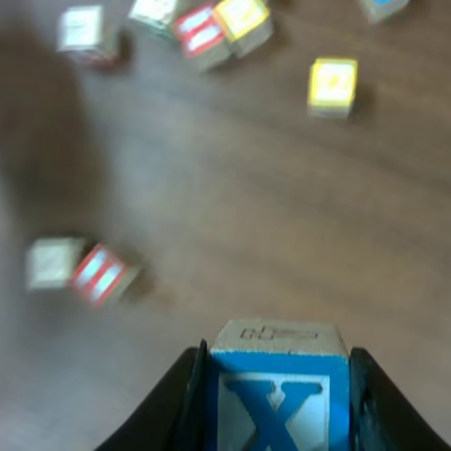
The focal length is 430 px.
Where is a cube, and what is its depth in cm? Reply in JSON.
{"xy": [278, 377], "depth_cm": 8.2}
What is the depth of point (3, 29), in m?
0.334
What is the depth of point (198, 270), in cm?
31.1
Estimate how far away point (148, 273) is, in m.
0.313
